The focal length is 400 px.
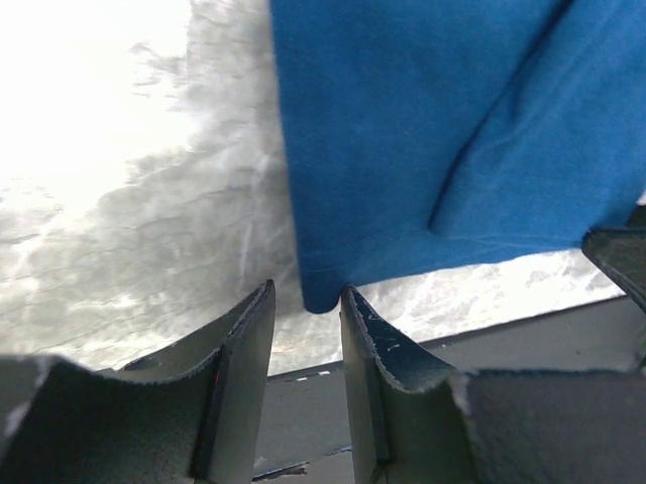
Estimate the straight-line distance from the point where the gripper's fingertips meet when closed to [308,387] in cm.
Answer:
6.3

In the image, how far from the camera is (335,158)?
0.129m

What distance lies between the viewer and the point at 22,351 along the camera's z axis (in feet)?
0.431

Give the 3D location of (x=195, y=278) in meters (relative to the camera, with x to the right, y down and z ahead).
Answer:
(-0.044, 0.012, 0.139)

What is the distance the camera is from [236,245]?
0.449ft

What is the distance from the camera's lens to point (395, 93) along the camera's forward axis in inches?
4.94

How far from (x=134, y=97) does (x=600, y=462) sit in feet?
0.383

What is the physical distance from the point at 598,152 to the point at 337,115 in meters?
0.112

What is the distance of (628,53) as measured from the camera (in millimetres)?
141

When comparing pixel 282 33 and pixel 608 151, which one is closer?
pixel 282 33

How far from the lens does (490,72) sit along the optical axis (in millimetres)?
131

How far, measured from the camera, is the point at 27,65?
9.3 centimetres

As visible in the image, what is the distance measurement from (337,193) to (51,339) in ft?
0.357

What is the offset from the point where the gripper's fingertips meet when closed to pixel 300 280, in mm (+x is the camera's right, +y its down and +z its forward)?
(-2, -4, 4)

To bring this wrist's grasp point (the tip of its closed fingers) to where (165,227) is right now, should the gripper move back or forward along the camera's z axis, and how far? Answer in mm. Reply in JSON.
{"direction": "back", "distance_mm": 24}

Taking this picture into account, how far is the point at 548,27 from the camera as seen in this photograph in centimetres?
12.9

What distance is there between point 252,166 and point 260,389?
2.80 inches

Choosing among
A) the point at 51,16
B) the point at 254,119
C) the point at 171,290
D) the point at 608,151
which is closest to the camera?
the point at 51,16

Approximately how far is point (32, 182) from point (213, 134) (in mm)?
50

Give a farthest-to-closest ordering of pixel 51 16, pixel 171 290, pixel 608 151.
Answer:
1. pixel 608 151
2. pixel 171 290
3. pixel 51 16

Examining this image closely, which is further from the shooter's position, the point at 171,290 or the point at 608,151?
the point at 608,151

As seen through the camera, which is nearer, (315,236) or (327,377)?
(315,236)

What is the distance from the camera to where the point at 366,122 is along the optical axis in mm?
127

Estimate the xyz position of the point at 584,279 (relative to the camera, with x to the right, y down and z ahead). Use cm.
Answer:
(14.8, 2.0, 22.0)

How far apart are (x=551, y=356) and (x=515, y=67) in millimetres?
194

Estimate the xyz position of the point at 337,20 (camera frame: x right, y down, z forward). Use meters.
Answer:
(0.005, -0.063, 0.109)

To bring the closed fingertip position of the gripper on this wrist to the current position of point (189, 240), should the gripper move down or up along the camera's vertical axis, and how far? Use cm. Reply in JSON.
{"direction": "up", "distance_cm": 1.9}
